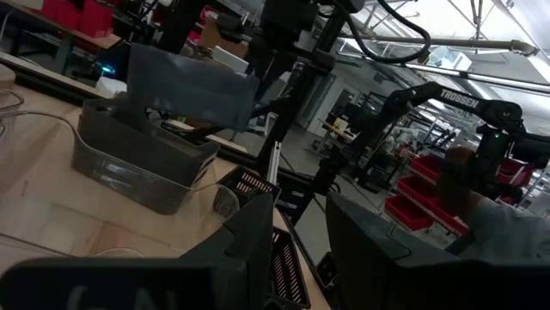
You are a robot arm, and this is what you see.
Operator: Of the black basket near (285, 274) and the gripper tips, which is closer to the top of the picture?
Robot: The gripper tips.
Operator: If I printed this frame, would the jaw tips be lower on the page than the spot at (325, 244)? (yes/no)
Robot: No.
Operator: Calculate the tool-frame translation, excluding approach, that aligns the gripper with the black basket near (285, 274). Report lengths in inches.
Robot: Right: 0.1 in, down: 9.5 in.
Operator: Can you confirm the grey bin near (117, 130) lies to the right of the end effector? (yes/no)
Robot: No.
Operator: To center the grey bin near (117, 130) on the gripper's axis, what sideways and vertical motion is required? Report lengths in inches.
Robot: Left: 9.5 in, down: 1.7 in.
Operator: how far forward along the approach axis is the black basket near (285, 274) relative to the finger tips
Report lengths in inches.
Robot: Roughly 8.9 in.
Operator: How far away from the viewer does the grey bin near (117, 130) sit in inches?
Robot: Roughly 15.7 in.
